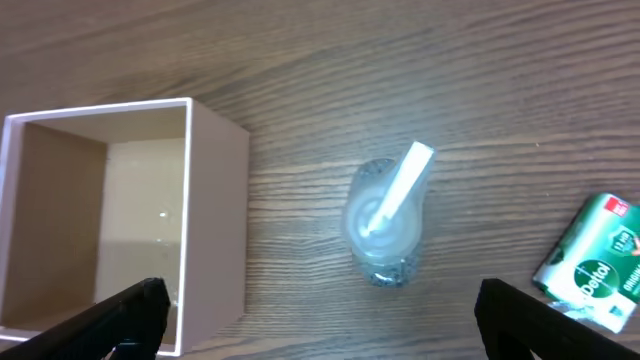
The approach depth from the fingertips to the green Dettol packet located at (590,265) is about 5 inches.
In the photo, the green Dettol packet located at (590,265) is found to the right of the gripper.
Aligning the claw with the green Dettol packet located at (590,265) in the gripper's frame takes 8 inches right and 3 inches down.
